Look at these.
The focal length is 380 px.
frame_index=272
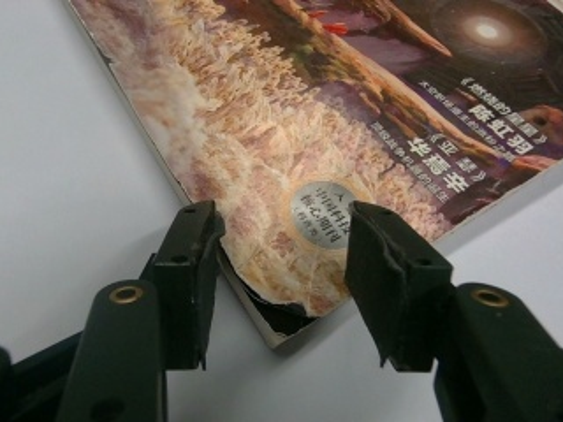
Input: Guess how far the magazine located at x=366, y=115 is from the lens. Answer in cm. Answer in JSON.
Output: {"result_cm": 13.4}
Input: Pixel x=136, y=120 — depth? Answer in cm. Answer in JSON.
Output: {"result_cm": 15.3}
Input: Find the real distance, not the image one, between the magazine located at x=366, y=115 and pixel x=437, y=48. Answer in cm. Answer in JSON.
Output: {"result_cm": 6.1}
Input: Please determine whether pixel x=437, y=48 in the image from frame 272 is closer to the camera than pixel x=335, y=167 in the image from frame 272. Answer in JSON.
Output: {"result": false}
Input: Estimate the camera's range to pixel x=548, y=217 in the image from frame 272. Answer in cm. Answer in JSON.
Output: {"result_cm": 15.6}
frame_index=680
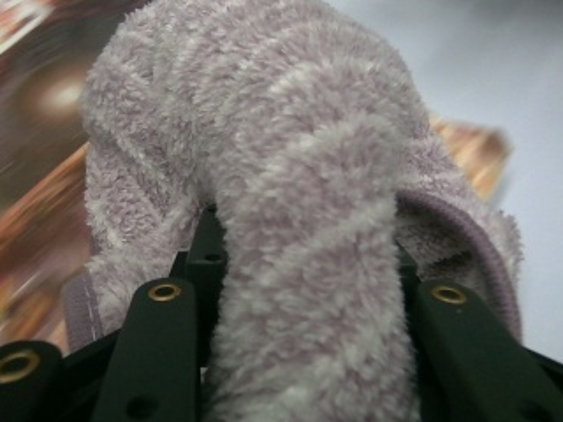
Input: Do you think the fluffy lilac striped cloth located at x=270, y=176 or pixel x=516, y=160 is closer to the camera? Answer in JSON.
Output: {"result": "fluffy lilac striped cloth located at x=270, y=176"}
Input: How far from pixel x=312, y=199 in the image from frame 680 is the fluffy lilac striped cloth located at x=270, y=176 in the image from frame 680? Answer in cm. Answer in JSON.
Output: {"result_cm": 0.9}
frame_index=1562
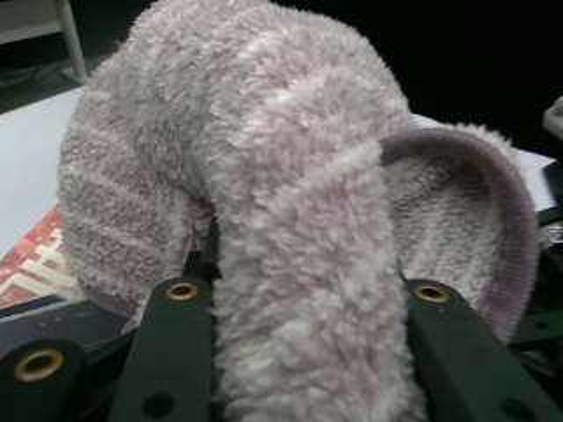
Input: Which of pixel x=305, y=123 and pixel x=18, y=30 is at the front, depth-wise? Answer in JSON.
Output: {"result": "pixel x=305, y=123"}
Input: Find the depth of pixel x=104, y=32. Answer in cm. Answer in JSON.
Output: {"result_cm": 210.3}
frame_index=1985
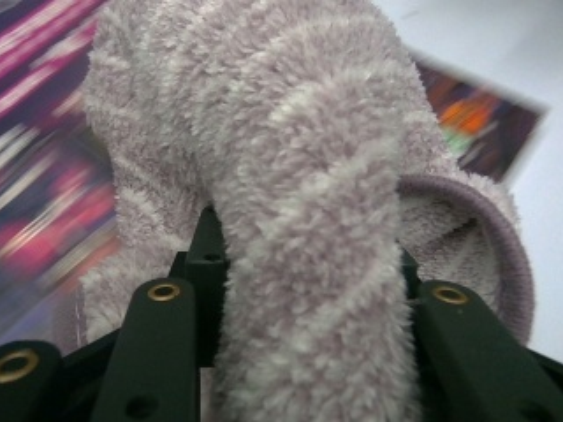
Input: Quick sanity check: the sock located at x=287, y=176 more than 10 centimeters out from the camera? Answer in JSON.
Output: {"result": false}
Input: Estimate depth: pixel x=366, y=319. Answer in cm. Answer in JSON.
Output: {"result_cm": 5.4}
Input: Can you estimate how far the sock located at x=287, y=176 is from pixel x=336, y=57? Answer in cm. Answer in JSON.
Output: {"result_cm": 3.1}
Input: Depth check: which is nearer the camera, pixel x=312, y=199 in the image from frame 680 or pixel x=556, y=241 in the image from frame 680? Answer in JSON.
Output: {"result": "pixel x=312, y=199 in the image from frame 680"}
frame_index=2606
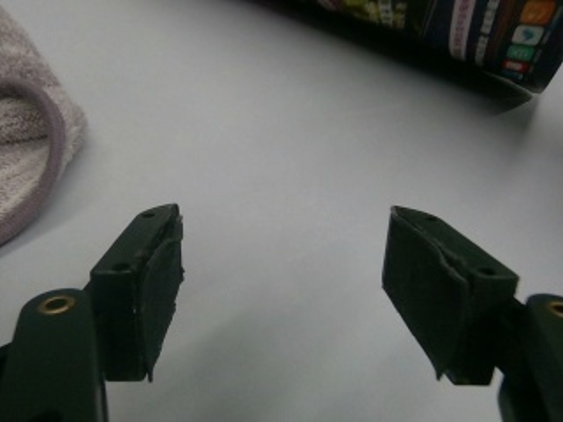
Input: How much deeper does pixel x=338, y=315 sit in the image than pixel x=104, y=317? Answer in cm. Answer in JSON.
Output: {"result_cm": 7.7}
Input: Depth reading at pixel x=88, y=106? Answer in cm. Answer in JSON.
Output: {"result_cm": 17.6}
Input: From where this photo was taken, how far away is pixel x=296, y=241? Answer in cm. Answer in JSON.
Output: {"result_cm": 15.8}
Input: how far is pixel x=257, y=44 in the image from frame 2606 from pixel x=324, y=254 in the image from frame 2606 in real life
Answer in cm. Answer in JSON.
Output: {"result_cm": 16.5}
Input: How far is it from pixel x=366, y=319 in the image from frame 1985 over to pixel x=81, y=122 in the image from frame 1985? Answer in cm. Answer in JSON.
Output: {"result_cm": 13.4}
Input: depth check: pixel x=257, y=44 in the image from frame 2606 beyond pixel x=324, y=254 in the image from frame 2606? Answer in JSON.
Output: {"result": true}
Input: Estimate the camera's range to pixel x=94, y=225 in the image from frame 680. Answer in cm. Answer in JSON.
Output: {"result_cm": 11.1}
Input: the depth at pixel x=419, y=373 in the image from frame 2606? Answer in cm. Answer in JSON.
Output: {"result_cm": 13.5}
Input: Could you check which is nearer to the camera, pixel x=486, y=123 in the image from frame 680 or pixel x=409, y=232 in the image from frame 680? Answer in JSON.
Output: {"result": "pixel x=409, y=232 in the image from frame 680"}
